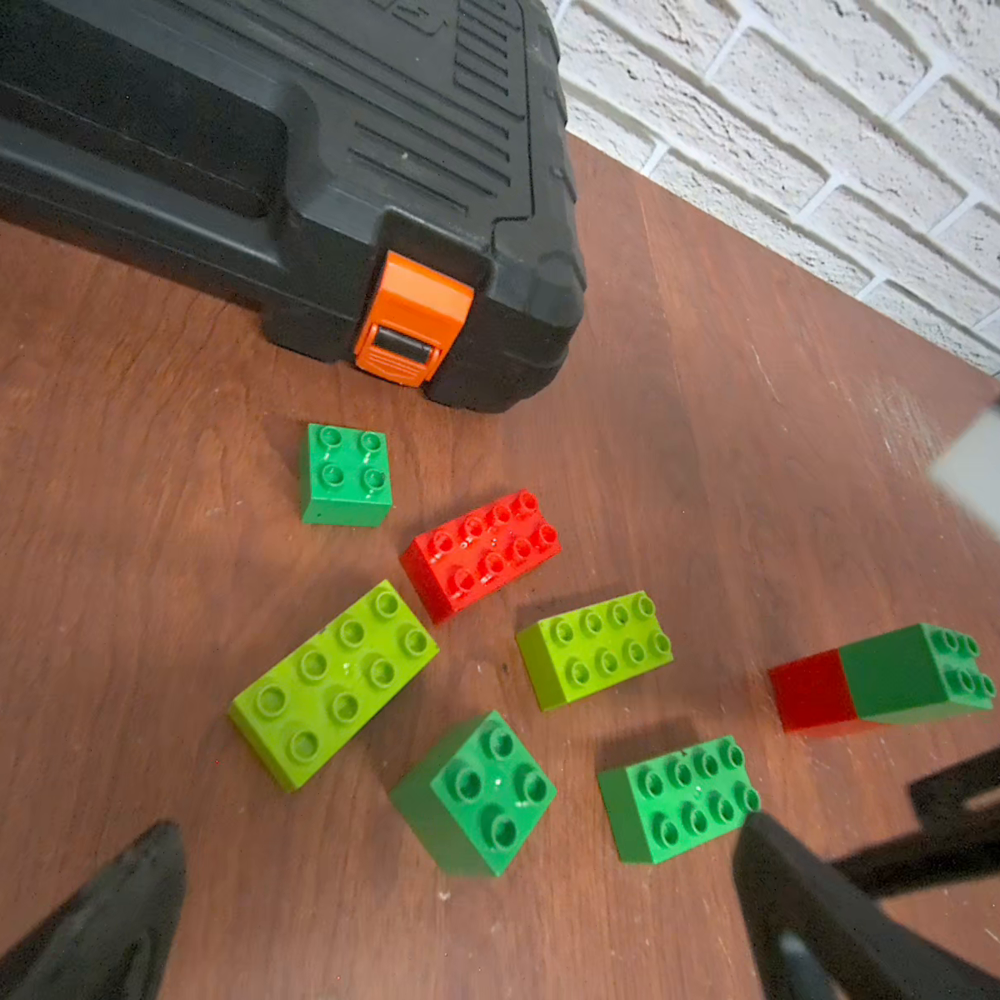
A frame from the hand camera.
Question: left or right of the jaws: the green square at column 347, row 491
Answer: left

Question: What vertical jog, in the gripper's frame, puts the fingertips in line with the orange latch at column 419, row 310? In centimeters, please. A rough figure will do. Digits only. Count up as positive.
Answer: 6

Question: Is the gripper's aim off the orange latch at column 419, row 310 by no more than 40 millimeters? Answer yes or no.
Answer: no

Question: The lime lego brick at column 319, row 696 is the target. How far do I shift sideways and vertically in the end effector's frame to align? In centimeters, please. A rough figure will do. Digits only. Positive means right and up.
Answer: [-5, -4]

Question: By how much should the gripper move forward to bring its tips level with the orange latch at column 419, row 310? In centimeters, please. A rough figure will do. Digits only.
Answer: 17

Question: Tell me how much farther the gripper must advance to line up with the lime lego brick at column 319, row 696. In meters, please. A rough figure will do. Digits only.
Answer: 0.07

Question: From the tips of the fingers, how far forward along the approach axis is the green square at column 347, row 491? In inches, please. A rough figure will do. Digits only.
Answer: 5

